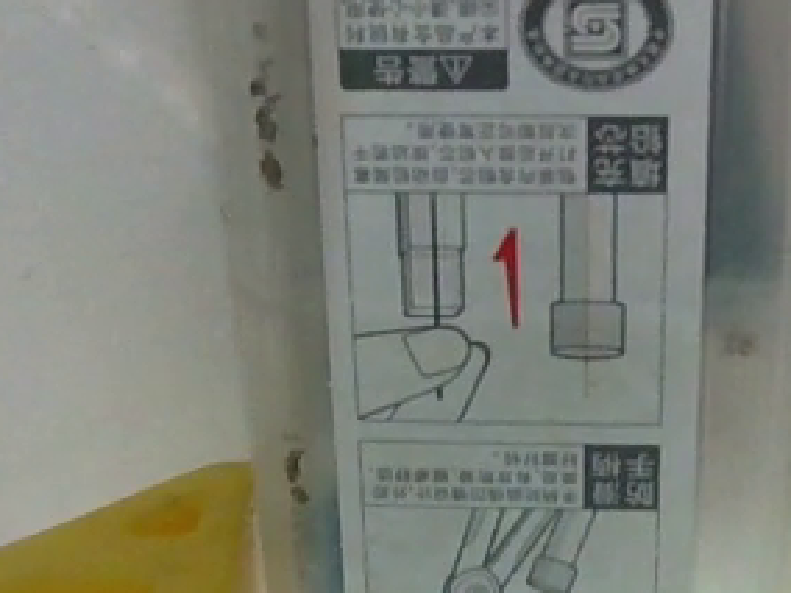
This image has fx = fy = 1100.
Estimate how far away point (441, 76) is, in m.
0.070
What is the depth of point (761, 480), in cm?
8.5
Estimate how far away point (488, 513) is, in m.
0.076
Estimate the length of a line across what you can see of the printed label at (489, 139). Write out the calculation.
Actual size: about 2.5 cm
Edge pixels: (318, 139), (706, 139)
Size in pixels = 706 - 318 = 388 px
